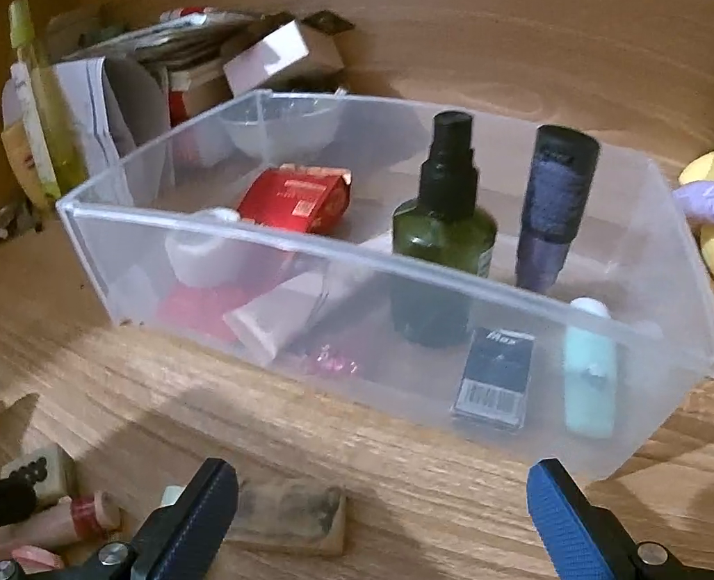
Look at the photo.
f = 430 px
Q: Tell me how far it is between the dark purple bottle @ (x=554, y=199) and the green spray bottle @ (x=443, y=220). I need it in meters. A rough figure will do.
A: about 0.05 meters
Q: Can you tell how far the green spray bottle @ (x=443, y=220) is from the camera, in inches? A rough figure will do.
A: about 6 inches
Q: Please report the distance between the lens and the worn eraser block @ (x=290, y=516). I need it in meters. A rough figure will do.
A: about 0.12 meters
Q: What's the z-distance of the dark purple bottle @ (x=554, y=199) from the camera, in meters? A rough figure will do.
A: about 0.15 meters
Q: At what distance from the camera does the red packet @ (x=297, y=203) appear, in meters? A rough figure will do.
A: about 0.24 meters
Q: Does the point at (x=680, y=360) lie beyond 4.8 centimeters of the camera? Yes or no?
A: yes
